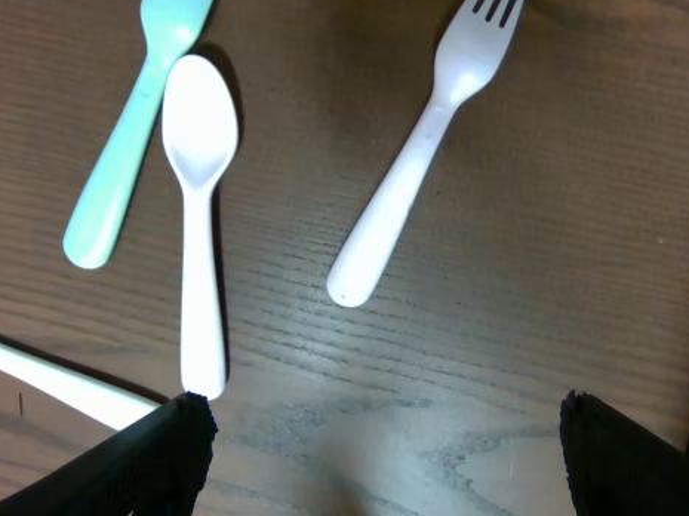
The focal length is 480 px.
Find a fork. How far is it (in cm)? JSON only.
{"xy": [474, 42], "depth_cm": 19.3}
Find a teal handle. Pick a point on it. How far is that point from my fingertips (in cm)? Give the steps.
Where the fingertips would meet: at (377, 420), depth ≈ 9.5 cm
Teal handle: at (97, 220), depth ≈ 21.7 cm
Forward = object depth - fingertip depth = 21.7 - 9.5 = 12.2 cm
Right of the fingertips ≈ -12.9 cm
Down from the fingertips ≈ -4.7 cm
Straight-line distance = sqrt(forward^2 + right^2 + down^2) = sqrt(12.2^2 + (-12.9)^2 + (-4.7)^2) = 18.4 cm
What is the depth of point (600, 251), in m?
0.22
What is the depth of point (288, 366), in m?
0.24
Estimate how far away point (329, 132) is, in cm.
21.3
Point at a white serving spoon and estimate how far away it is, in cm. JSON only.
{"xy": [202, 131], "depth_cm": 20.5}
